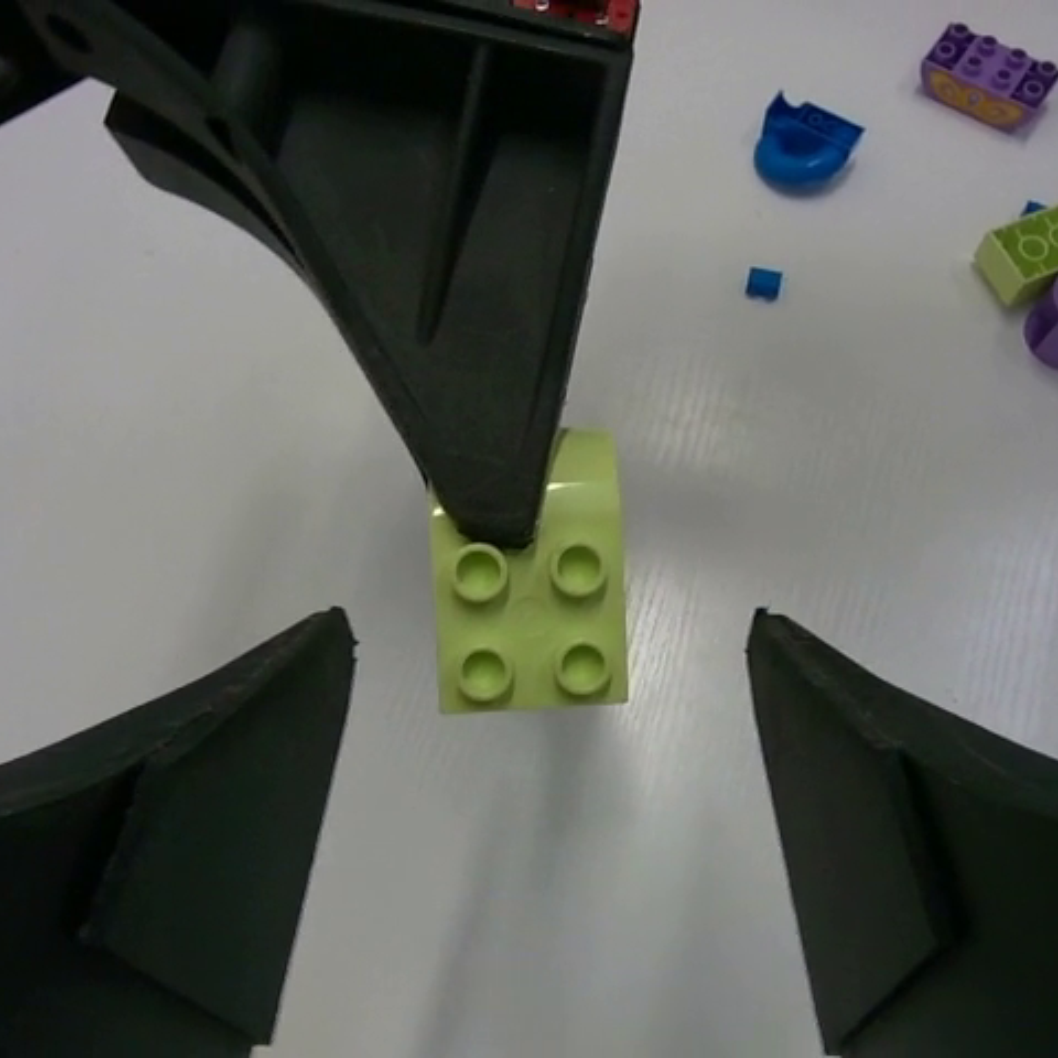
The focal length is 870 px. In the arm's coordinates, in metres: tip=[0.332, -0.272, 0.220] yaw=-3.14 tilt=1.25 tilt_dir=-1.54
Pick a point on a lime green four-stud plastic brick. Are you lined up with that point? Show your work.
Lime green four-stud plastic brick: pixel (536, 598)
Going straight down, the gripper lands at: (546, 637)
Error right in the image ≈ 0.000 m
Error up in the image ≈ 0.003 m
Image right, in the arm's axes = (cos(yaw), sin(yaw)) = (cos(-3.14), sin(-3.14)) = (-1.000, -0.002)
Image up, in the arm's axes = (-sin(yaw), cos(yaw)) = (0.002, -1.000)
Move = error right * image right + error up * image up = 0.000 * (-1.000, -0.002) + 0.003 * (0.002, -1.000) = (0.000, -0.003) m
New position = tip + move = (0.332, -0.272) + (0.000, -0.003) = (0.332, -0.275) m
Distance to move = sqrt(0.000^2 + (-0.003)^2) = 0.003 m
Lined up (within 0.02 m)? 0.003 < 0.02, so yes
